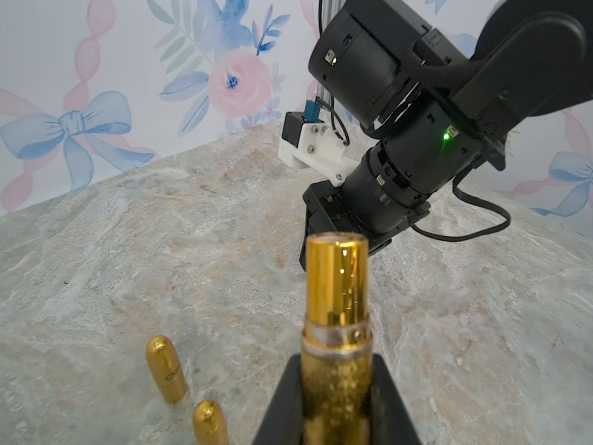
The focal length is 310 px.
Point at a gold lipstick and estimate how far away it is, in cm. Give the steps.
Location: (335, 339)
Endpoints: (301, 346), (372, 346)
Size in pixels = 372 − 301 = 71 px
Real size ≈ 1.6 cm
Distance from the camera = focal length × real size / size in pixels = 310 × 1.6 / 71 = 7.0 cm
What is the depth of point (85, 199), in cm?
41.5
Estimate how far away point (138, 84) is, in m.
0.45
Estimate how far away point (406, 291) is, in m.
0.36
